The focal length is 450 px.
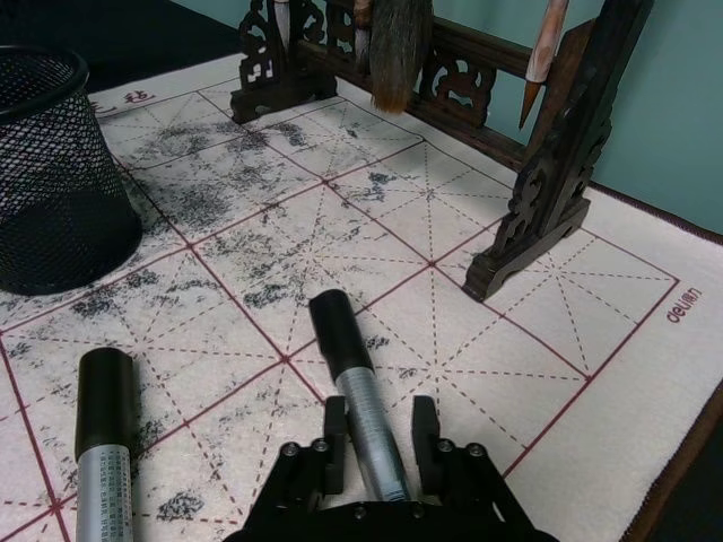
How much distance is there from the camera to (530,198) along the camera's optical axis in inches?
8.32

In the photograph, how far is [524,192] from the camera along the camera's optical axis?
0.672ft

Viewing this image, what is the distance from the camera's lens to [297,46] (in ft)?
1.108

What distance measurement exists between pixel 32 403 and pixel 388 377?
154 mm

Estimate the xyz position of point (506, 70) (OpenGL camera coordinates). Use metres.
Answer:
(0.072, 0.098, -0.216)

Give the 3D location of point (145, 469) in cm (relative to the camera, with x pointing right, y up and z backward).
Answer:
(-8.3, -7.7, -17.1)

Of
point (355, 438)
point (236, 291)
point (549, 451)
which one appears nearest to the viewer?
point (355, 438)

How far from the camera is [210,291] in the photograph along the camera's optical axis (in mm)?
236

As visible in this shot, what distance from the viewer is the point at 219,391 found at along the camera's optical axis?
195 millimetres

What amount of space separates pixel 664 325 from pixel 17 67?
0.361 metres

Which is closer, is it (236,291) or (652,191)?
(236,291)

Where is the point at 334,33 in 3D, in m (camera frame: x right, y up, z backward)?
(-0.017, 0.165, -0.306)

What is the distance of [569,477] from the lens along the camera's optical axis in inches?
6.78

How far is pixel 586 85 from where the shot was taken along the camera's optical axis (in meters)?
0.184

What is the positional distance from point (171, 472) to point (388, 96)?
21.7cm

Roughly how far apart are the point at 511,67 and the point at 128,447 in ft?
0.769

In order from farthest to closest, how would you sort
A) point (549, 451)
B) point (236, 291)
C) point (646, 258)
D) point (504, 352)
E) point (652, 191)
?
1. point (652, 191)
2. point (646, 258)
3. point (236, 291)
4. point (504, 352)
5. point (549, 451)

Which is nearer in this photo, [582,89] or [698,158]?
[582,89]

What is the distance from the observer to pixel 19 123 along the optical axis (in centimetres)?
17.9

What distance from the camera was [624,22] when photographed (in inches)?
6.60

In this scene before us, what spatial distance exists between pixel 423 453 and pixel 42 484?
0.143m

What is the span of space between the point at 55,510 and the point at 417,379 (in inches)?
5.80

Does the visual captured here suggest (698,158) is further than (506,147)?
Yes
